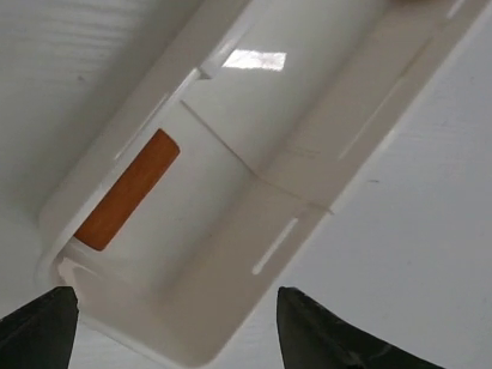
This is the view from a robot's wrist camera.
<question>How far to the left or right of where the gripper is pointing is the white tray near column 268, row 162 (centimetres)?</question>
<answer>right 4.9 cm</answer>
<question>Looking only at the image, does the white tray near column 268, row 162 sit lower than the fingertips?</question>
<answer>no</answer>
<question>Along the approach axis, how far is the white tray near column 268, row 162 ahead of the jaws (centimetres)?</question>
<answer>11.8 cm</answer>
